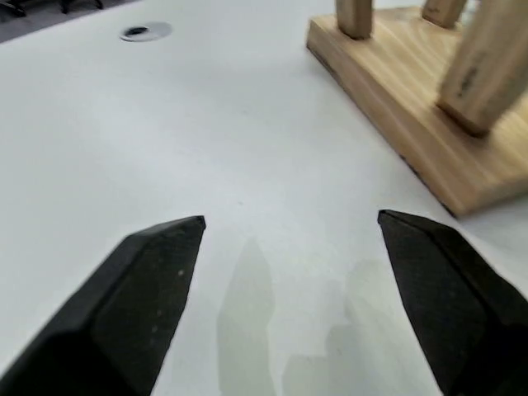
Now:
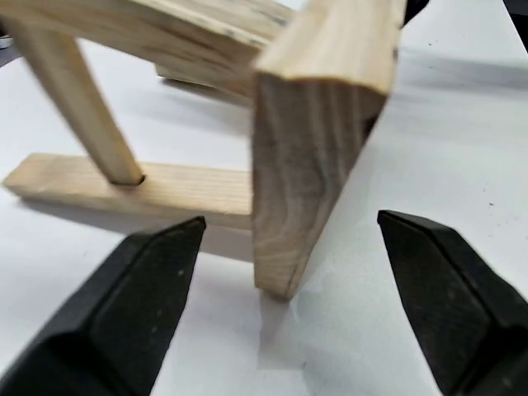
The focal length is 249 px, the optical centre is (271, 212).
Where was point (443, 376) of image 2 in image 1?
on the gripper
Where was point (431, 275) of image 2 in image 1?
on the gripper
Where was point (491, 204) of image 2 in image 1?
out of view
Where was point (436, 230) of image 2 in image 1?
on the gripper
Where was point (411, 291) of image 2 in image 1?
on the gripper
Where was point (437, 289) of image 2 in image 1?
on the gripper
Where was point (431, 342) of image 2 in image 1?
on the gripper
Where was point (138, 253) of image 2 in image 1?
on the gripper
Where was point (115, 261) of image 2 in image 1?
on the gripper
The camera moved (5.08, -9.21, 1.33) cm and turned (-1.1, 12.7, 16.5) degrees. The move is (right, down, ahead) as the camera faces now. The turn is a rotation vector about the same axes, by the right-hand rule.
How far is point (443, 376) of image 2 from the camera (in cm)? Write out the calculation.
In image 1: it moves with the camera, so can't triangulate
Estimated depth ≈ 6.2 cm
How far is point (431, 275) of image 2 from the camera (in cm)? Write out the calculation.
In image 1: it moves with the camera, so can't triangulate
Estimated depth ≈ 6.6 cm
